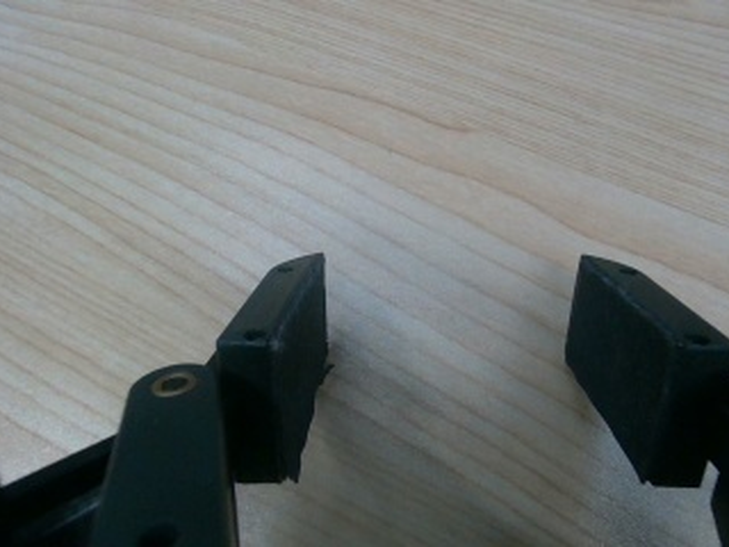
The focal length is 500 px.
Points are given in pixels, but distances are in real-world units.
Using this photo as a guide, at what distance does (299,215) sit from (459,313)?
0.158ft

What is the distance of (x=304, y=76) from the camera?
0.156 metres

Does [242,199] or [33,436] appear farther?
[242,199]

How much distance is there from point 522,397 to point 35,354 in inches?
4.21

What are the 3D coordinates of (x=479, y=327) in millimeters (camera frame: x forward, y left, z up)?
(110, -26, -12)

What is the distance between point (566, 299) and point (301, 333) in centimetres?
6.6

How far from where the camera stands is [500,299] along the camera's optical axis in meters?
0.113

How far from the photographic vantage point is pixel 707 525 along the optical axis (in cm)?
8.7

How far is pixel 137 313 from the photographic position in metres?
0.118

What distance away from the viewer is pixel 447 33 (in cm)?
16.3

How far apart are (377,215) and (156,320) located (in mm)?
58

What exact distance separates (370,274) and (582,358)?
5.1 centimetres

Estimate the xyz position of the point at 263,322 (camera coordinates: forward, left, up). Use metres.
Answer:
(0.071, 0.014, -0.007)

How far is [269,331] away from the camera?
6.8 cm

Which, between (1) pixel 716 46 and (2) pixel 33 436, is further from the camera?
(1) pixel 716 46

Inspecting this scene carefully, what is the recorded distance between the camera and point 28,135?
0.490 feet

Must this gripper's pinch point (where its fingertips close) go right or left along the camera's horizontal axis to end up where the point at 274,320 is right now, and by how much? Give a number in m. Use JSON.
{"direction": "left", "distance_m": 0.030}

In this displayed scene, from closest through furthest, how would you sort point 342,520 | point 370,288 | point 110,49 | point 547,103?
point 342,520 < point 370,288 < point 547,103 < point 110,49

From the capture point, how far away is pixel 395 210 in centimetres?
12.8

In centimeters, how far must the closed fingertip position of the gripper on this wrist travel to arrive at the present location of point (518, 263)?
2.3

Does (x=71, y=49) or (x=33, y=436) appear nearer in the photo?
(x=33, y=436)

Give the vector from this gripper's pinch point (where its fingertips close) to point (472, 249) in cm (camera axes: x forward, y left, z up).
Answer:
(0.9, -1.0, 1.2)

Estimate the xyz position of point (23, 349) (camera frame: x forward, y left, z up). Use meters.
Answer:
(0.115, 0.075, -0.017)

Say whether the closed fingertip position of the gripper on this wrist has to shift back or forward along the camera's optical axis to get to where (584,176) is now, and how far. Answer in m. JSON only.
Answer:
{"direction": "forward", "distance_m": 0.018}

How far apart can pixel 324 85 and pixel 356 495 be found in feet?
0.382

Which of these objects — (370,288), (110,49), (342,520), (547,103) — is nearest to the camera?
(342,520)

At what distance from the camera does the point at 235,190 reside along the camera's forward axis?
134mm
